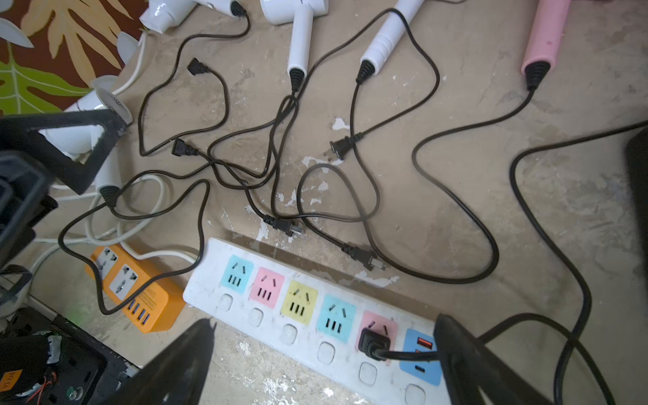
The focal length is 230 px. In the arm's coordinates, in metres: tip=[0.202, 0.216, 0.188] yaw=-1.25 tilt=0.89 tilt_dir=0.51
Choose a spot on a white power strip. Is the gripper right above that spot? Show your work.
White power strip: at (280, 316)
Where the gripper would land: (356, 316)
Offset right in the picture ≈ -0.080 m
Offset up in the picture ≈ -0.001 m
Picture right, in the arm's axes = (cos(yaw), sin(yaw)) = (cos(-1.25), sin(-1.25)) = (0.315, -0.949)
Picture up, in the arm's axes = (-sin(yaw), cos(yaw)) = (0.949, 0.315)
Move = offset right * picture right + offset up * picture up = -0.080 * (0.315, -0.949) + (-0.001) * (0.949, 0.315) = (-0.026, 0.076) m
New position = tip + move = (0.202, 0.216) + (-0.026, 0.076) = (0.176, 0.292) m
Distance to move = sqrt((-0.026)^2 + 0.076^2) = 0.080 m
Lined up (within 0.02 m)? 0.080 >= 0.02, so no
